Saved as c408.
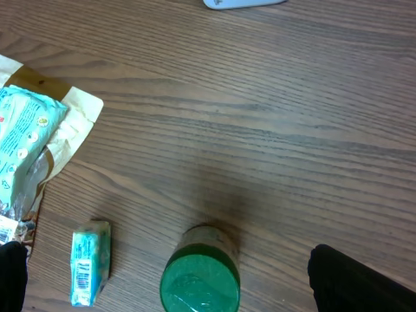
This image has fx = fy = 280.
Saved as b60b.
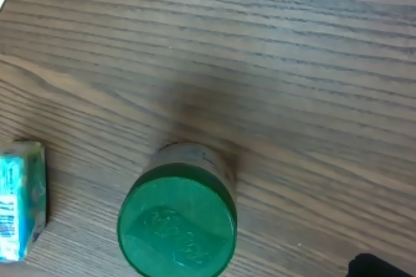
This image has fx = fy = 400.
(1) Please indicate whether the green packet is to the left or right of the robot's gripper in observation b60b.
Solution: left
